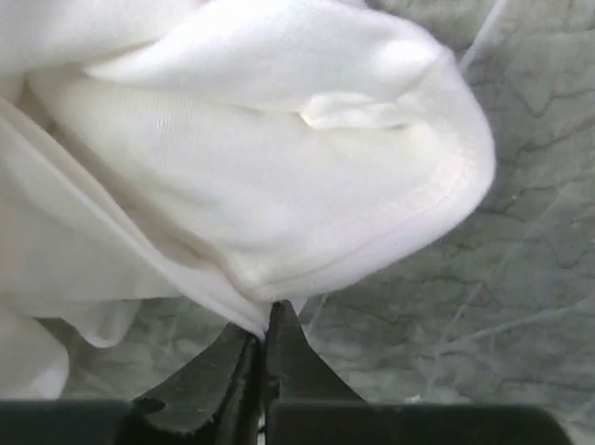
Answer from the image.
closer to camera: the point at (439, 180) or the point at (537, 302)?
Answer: Out of the point at (439, 180) and the point at (537, 302), closest to the camera is the point at (439, 180).
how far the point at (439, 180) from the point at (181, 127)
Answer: As the crow flies, the point at (439, 180) to the point at (181, 127) is 5.4 centimetres.
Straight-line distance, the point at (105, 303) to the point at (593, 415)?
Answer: The segment joining the point at (105, 303) and the point at (593, 415) has a length of 13.9 centimetres.
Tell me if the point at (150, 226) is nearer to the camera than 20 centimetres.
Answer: Yep
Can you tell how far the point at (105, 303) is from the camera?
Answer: The camera is separated from the point at (105, 303) by 15.1 centimetres.
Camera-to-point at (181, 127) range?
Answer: The point at (181, 127) appears at a camera distance of 10.6 centimetres.
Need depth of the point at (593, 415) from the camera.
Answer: The camera sees the point at (593, 415) at a depth of 13.4 centimetres.
